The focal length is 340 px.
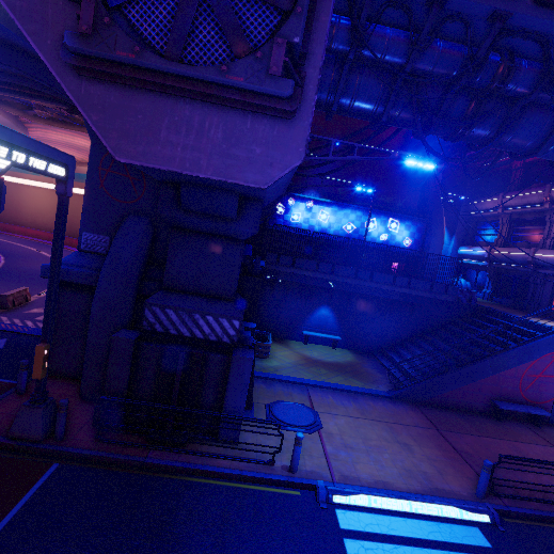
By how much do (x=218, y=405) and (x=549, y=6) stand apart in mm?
12853

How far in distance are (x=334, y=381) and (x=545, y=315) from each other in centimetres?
1883

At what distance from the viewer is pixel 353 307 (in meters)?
21.7

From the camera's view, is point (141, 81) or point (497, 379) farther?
point (497, 379)

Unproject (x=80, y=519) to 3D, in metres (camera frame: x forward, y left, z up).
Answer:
(7.09, 4.02, -4.97)

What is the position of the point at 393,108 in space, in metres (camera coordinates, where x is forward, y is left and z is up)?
(9.96, -3.43, 4.95)

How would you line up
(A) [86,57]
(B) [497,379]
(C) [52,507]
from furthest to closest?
(B) [497,379]
(C) [52,507]
(A) [86,57]

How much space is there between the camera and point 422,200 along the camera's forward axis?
29.4m

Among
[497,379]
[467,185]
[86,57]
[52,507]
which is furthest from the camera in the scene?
[467,185]

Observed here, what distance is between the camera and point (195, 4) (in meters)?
6.22

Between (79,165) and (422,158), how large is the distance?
47.1 m

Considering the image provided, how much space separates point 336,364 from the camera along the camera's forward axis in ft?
61.2

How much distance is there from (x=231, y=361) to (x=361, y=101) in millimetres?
8429

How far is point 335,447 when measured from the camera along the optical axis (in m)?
10.9

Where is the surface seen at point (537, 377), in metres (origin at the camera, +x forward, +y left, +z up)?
(15.84, -12.14, -4.67)

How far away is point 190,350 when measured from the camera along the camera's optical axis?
388 inches

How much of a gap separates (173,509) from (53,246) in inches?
271

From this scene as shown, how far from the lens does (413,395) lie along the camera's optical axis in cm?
1561

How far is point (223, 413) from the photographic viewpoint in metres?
9.30

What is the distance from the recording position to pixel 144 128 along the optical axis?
705 cm

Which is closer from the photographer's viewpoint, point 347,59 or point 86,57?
point 86,57

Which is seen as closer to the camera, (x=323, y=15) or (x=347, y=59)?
(x=323, y=15)

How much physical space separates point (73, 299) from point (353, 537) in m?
11.0
